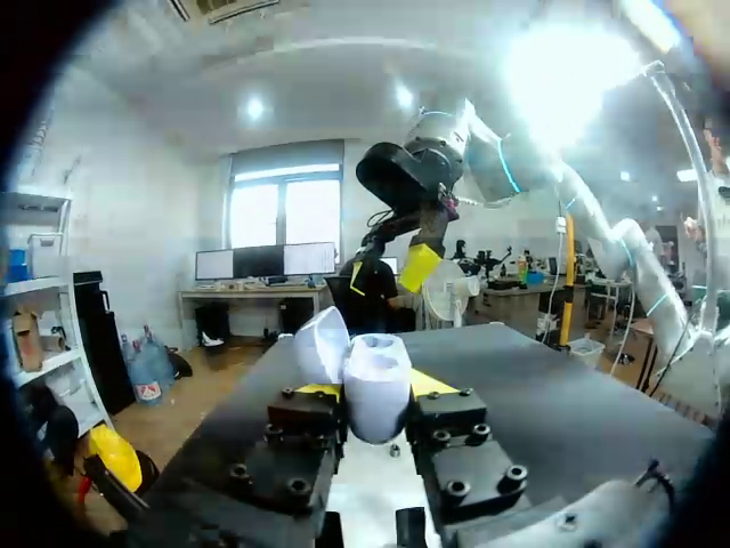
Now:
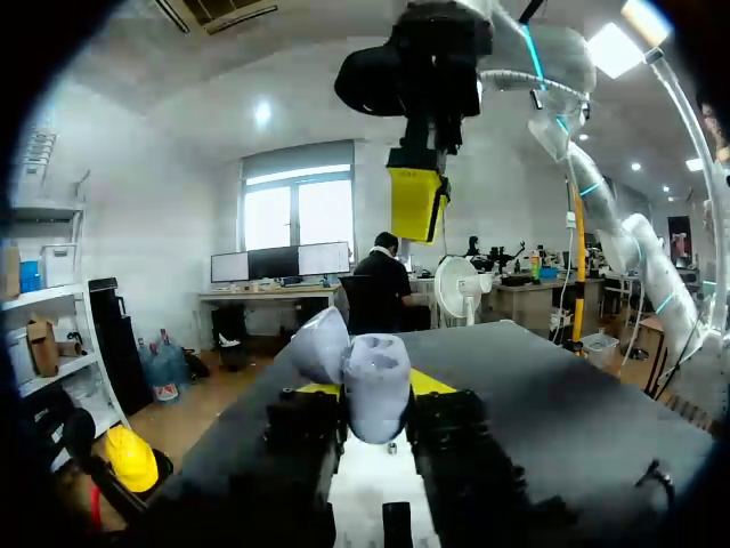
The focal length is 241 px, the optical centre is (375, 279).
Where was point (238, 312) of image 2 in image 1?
[222, 311]
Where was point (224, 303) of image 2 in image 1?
[208, 301]
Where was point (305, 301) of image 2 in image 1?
[289, 301]
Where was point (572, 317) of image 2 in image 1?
[558, 322]
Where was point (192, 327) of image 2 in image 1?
[175, 324]
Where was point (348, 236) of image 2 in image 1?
[334, 237]
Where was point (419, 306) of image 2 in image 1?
[404, 308]
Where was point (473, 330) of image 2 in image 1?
[467, 331]
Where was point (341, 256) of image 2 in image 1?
[327, 256]
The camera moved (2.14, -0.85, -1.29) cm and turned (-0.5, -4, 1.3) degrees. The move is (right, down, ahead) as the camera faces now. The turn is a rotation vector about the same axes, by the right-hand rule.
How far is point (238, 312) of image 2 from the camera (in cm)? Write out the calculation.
Same point in image 1: (222, 311)
Lens distortion: too large to triangulate
Depth by eye ~ 259.3 cm
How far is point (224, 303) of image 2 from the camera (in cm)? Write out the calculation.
Same point in image 1: (208, 301)
Lens distortion: too large to triangulate
Depth by eye ~ 257.3 cm
